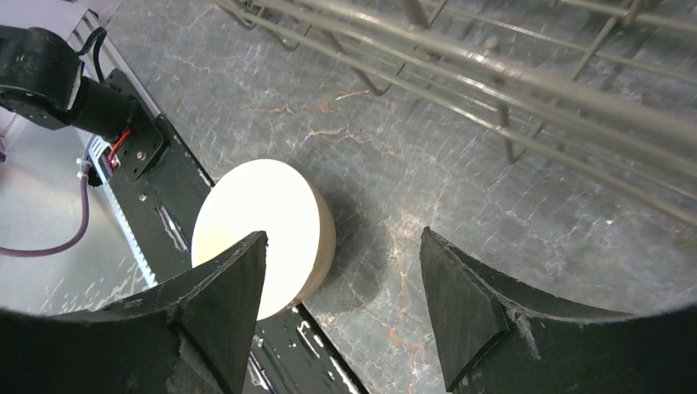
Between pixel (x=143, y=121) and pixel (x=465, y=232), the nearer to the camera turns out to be pixel (x=465, y=232).
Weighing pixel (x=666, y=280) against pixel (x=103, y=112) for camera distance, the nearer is pixel (x=666, y=280).
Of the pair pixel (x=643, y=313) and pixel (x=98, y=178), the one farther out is pixel (x=98, y=178).
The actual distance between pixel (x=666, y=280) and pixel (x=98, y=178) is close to 23.3 in.
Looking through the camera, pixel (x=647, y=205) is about 8.1 in away.
